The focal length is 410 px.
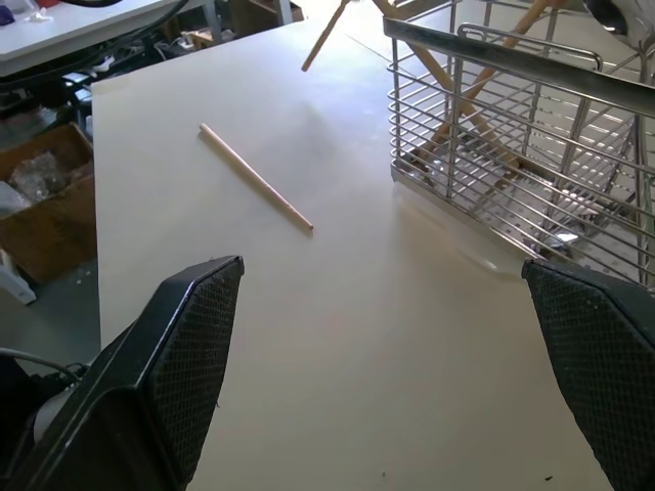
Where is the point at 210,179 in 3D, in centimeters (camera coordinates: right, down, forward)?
(-11.3, -6.7, 40.9)

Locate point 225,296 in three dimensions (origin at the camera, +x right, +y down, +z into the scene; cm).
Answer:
(-2.2, 1.1, 9.1)

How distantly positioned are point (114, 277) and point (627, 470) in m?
0.344

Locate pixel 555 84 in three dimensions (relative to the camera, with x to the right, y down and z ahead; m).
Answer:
(0.100, -0.069, 0.171)

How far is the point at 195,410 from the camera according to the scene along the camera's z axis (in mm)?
71

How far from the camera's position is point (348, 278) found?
0.290 meters

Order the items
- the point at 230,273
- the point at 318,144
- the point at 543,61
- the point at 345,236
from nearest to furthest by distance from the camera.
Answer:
the point at 230,273, the point at 543,61, the point at 345,236, the point at 318,144

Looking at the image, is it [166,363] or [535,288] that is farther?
[535,288]

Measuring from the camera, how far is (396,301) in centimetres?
26.9

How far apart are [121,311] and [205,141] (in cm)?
23.2

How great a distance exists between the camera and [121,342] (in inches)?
2.50

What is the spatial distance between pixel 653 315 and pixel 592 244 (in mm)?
223

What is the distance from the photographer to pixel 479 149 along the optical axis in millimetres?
286

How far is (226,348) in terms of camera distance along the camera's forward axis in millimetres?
91

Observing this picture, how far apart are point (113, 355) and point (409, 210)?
0.292 metres

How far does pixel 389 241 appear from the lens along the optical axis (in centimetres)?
30.9

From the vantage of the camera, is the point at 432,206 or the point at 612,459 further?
the point at 432,206

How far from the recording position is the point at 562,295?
0.277 feet

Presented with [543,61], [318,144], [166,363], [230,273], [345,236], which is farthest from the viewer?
[318,144]

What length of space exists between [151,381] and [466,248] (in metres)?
0.268

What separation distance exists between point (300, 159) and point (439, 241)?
0.575 feet

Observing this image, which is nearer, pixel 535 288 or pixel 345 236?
pixel 535 288

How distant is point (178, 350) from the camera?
0.065 metres
